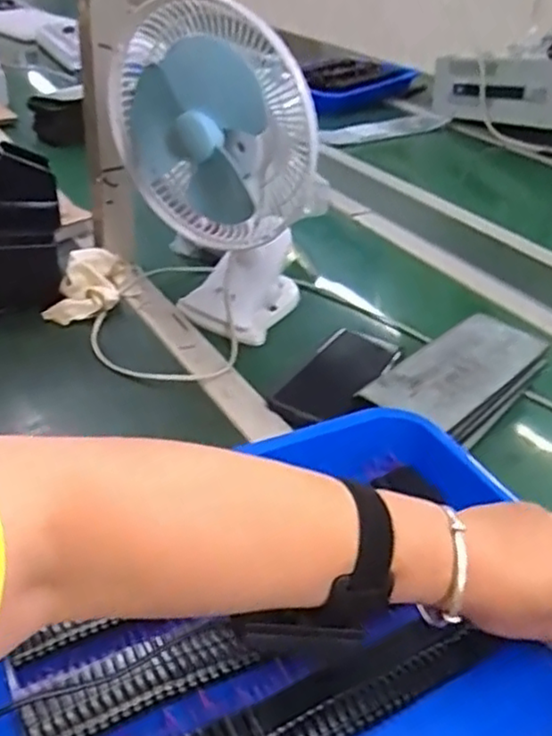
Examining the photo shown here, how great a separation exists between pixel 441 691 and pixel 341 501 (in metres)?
0.154

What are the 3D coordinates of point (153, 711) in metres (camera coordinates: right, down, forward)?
(-0.066, 0.184, 0.368)

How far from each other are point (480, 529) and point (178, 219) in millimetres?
407

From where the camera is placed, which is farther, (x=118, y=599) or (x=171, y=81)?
(x=171, y=81)

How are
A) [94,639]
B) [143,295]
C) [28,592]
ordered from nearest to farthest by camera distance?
[28,592] < [94,639] < [143,295]

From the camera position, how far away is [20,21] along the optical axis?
97.99 inches

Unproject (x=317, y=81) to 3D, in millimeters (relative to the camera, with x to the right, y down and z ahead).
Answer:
(95, -678, 1599)

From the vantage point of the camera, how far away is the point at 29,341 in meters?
0.689

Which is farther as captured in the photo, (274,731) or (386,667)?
(386,667)

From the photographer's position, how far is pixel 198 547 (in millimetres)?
294

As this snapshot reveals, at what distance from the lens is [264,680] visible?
39.2 cm

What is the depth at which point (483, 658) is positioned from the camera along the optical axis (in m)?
0.415

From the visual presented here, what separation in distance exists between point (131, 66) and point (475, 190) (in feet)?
3.500

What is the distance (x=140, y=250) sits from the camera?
849 millimetres

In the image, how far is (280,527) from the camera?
0.305 m

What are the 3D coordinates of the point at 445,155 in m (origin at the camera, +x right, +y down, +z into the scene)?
(0.401, -0.506, 1.626)

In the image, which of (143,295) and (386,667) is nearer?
(386,667)

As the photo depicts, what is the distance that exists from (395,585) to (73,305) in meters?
0.485

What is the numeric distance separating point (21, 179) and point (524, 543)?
57.9cm

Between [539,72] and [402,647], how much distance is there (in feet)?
3.917

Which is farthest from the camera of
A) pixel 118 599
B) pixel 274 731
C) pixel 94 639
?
pixel 94 639

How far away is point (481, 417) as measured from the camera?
0.605 metres

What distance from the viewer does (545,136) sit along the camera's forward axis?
4.429 feet
